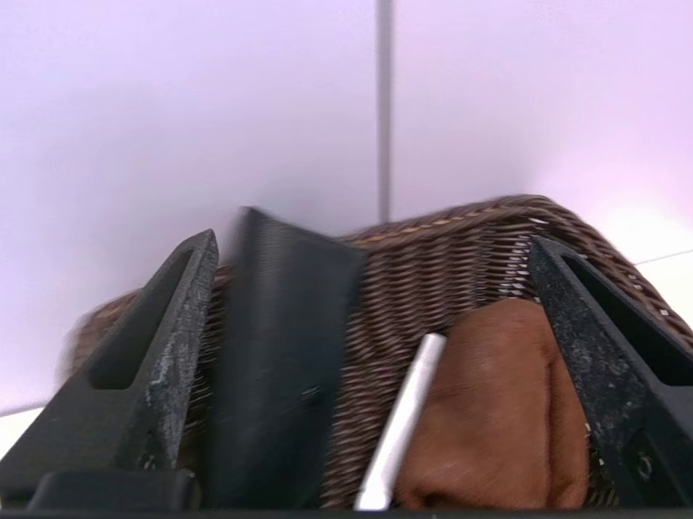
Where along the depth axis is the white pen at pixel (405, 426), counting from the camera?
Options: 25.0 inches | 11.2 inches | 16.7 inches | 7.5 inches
11.2 inches
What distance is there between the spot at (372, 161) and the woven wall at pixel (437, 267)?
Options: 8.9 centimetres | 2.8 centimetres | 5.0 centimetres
8.9 centimetres
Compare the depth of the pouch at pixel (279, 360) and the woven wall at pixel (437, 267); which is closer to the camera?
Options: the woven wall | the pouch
the pouch
